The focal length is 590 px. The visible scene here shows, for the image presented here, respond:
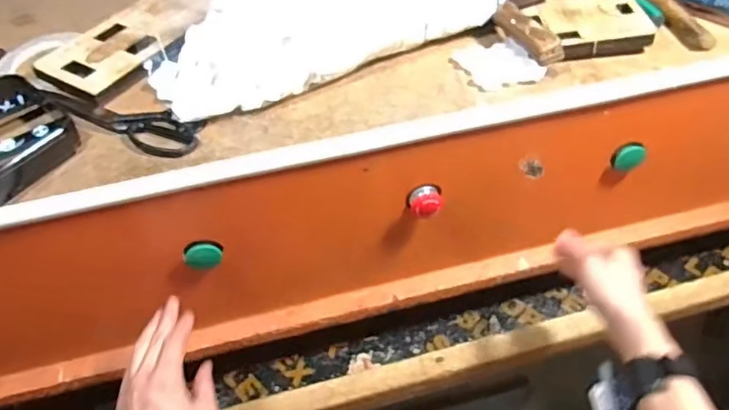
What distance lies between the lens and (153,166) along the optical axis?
0.603 metres

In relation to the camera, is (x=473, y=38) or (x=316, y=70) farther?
(x=473, y=38)

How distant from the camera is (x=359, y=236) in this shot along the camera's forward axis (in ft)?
2.297

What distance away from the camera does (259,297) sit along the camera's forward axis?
0.719m

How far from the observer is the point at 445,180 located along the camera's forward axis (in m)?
0.682

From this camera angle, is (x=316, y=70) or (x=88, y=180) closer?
(x=88, y=180)

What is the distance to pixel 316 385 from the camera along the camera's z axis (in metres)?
0.804

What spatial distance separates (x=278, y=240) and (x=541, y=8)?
433 mm

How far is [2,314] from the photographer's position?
2.314 ft

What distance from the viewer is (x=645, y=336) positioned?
54.8cm

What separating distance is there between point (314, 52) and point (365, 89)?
7.1 cm

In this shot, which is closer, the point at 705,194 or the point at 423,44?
the point at 423,44

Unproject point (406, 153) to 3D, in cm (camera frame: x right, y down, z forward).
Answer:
(4.6, -5.5, 63.0)

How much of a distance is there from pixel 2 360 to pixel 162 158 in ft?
1.221

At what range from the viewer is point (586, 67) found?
2.222 feet

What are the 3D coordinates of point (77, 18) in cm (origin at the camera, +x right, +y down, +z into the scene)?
(-43.5, -28.4, 88.5)

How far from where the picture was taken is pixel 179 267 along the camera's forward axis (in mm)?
680

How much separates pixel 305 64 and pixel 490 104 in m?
0.210

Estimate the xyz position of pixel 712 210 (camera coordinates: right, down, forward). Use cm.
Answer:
(50.2, 0.8, 84.1)

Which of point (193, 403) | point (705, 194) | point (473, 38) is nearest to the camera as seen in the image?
point (193, 403)

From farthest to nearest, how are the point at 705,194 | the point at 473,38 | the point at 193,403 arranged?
the point at 705,194, the point at 473,38, the point at 193,403

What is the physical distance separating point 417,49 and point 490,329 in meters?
0.419

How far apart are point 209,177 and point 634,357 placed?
44.4 centimetres
